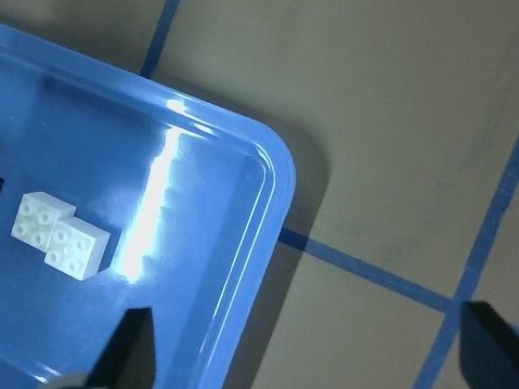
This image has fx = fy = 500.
### What's the horizontal offset of the block located at <77, 242> from the tool tip in this view?
a. right: 0.141 m b. left: 0.141 m
b

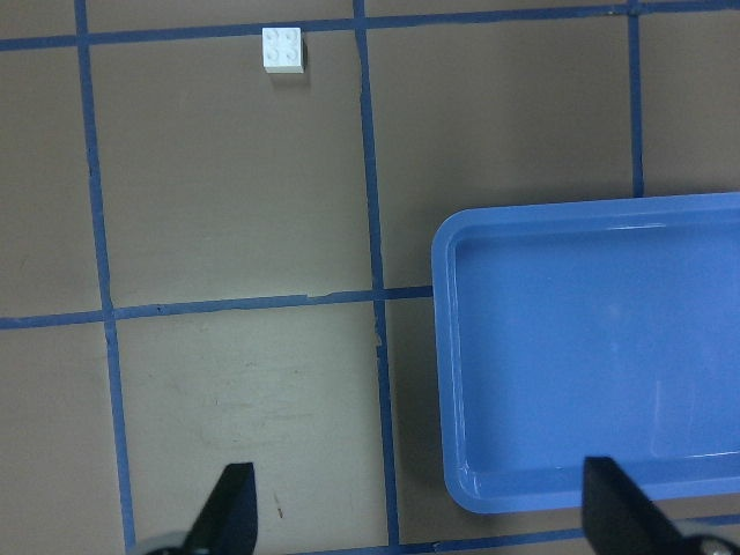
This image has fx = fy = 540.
### What's the horizontal offset of the tray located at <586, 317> from the tool tip in this view?
a. left: 0.180 m b. right: 0.180 m
b

